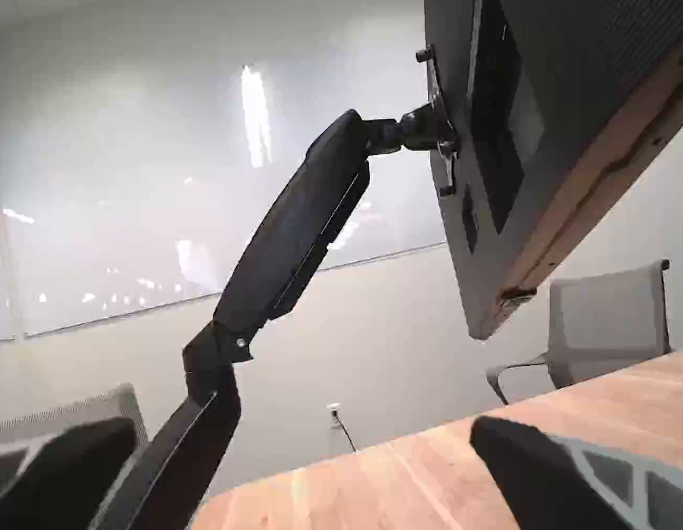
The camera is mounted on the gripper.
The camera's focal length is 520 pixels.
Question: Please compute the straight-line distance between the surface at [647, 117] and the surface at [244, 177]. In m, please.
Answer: 2.67

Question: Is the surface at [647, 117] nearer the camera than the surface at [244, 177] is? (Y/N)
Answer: Y.

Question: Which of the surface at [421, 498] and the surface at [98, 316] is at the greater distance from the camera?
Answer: surface at [98, 316]

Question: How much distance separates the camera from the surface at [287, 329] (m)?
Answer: 2.67

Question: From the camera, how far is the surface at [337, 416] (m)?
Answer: 2.64

